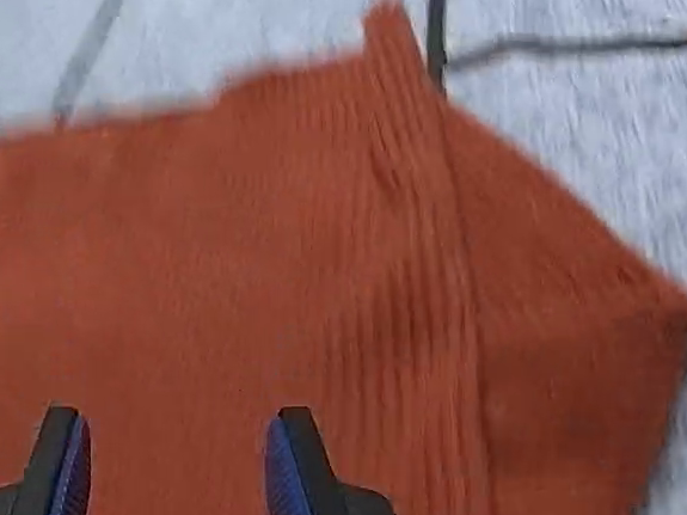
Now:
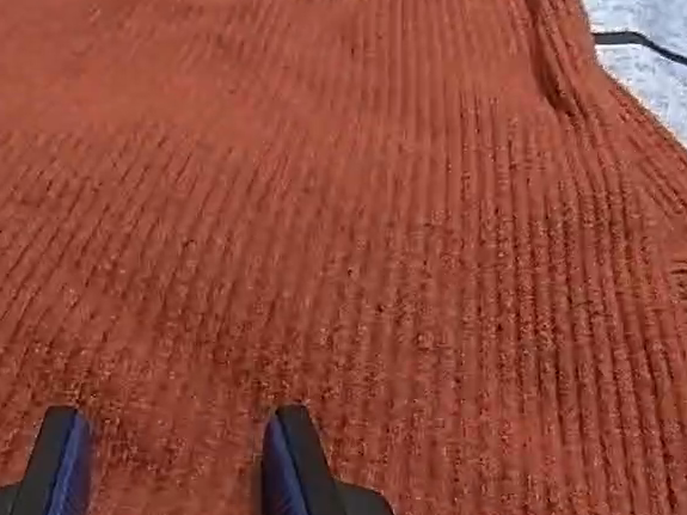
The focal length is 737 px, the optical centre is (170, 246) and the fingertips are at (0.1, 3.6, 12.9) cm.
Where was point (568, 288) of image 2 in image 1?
[392, 403]
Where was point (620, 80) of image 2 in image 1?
[485, 114]
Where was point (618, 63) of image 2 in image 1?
[487, 92]
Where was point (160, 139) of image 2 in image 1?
[66, 313]
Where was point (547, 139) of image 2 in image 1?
[373, 236]
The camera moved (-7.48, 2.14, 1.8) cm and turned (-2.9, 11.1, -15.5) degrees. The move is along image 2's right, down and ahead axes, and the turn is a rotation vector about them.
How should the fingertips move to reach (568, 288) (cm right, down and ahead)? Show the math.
Match in image 1: (392, 403)
Lens distortion: too large to triangulate
Depth ≈ 12.9 cm
Right of the camera ≈ 7.8 cm
Down from the camera ≈ 0.8 cm
Offset = (right, down, depth) - fingertips = (7.8, 0.8, 12.9) - (0.1, 3.6, 12.9) = (7.7, -2.8, 0.0) cm
Would closing now pinch that exact spot? no
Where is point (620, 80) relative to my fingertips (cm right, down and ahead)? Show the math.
Match in image 1: (485, 114)
Lens distortion: too large to triangulate
Depth ≈ 19.2 cm
Right of the camera ≈ 13.9 cm
Down from the camera ≈ -5.1 cm
Offset = (right, down, depth) - fingertips = (13.9, -5.1, 19.2) - (0.1, 3.6, 12.9) = (13.8, -8.7, 6.3) cm
Would closing now pinch that exact spot? no
